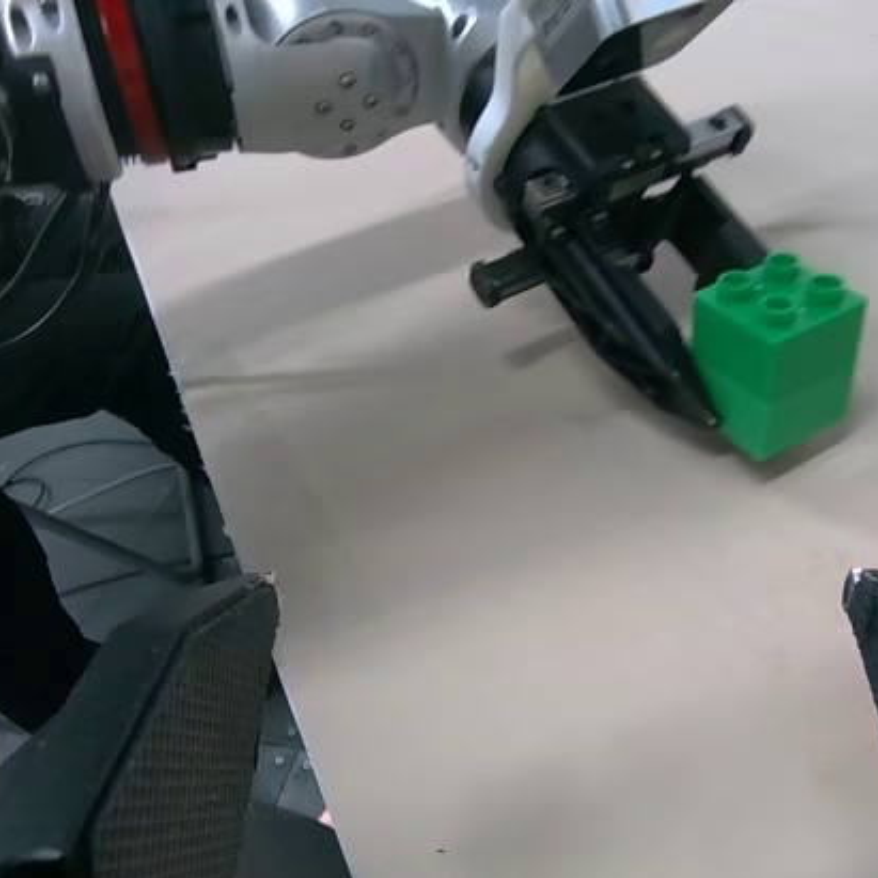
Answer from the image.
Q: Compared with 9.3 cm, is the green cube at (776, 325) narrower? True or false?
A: True
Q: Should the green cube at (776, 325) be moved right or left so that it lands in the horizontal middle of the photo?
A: Left
